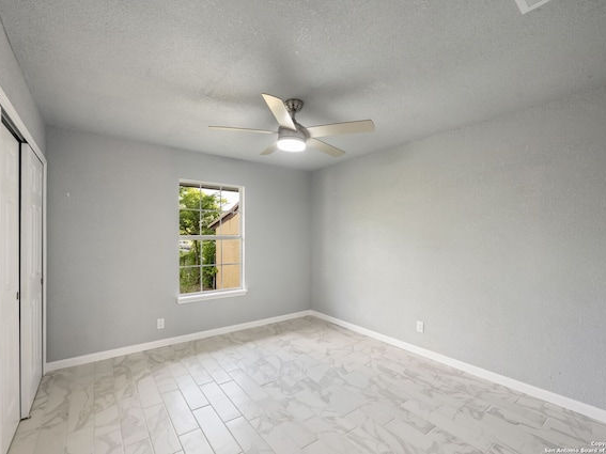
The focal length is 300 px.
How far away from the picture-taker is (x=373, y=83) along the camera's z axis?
2.23 metres

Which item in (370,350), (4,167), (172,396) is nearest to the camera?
(4,167)

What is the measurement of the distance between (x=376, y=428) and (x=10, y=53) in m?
3.37

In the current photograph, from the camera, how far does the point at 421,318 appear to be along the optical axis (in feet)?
11.4

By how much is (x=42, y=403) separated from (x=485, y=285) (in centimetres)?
403

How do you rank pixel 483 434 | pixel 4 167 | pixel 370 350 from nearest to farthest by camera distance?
pixel 4 167
pixel 483 434
pixel 370 350

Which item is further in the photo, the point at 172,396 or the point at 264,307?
the point at 264,307

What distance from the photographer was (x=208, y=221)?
413cm

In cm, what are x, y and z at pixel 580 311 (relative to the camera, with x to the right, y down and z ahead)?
(219, 67, 241)

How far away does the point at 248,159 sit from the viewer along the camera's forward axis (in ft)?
14.0

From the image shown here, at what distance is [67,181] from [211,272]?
1.96m

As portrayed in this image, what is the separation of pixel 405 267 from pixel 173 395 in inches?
109

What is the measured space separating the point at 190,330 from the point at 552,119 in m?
4.37

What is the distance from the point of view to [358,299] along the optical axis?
4226mm

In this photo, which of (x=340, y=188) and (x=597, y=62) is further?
(x=340, y=188)

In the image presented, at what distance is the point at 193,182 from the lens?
3.93 metres

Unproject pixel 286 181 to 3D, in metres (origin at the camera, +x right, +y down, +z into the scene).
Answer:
(-0.26, -0.74, 4.78)

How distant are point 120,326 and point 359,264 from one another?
308cm

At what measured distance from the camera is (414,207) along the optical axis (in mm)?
3569

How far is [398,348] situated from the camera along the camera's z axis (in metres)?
3.63

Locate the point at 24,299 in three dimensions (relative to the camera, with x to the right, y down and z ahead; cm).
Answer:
(-203, 53, 210)

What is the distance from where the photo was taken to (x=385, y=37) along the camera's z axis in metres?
1.73

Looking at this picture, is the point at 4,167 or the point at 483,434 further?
the point at 483,434
